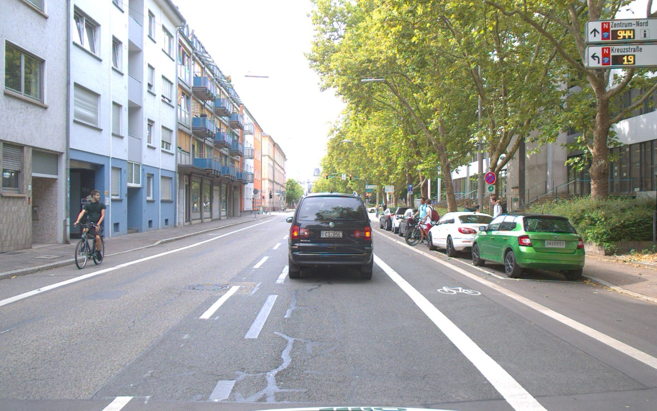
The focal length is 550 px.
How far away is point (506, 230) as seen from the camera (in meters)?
13.6

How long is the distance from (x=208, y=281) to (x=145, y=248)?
455 inches

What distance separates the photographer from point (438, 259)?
1653 centimetres

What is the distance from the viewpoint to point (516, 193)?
150 ft

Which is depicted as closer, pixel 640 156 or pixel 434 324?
pixel 434 324

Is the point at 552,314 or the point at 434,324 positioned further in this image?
the point at 552,314

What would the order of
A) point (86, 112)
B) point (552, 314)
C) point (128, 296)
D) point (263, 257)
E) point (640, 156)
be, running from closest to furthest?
1. point (552, 314)
2. point (128, 296)
3. point (263, 257)
4. point (86, 112)
5. point (640, 156)

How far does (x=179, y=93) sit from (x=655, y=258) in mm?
29441

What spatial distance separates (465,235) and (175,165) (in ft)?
74.1

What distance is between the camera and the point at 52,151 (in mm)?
18976

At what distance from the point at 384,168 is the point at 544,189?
75.1ft

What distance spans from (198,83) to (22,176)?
2338 centimetres

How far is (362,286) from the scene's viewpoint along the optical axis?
33.9 ft

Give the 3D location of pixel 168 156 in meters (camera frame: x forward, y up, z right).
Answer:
(32.89, 2.62, -9.86)

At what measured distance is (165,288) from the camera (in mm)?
10007

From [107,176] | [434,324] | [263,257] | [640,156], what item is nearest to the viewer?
[434,324]

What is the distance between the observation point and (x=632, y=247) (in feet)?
52.7

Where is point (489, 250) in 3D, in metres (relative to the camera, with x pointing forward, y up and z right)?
(14.31, -1.20, 4.04)

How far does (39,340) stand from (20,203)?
12.5m

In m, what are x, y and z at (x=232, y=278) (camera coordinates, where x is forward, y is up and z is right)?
(11.25, -1.48, -2.07)

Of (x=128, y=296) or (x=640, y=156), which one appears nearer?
(x=128, y=296)

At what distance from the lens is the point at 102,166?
23575 millimetres

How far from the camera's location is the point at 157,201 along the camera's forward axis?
102 feet
